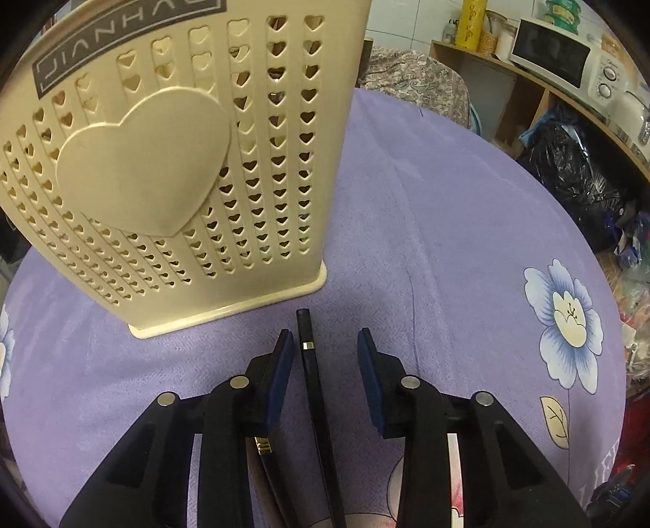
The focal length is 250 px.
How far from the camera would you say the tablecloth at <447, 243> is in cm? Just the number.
17.5
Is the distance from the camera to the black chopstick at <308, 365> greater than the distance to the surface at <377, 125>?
no
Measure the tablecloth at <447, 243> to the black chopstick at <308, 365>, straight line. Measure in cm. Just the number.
13.5
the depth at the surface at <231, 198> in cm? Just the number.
7.6
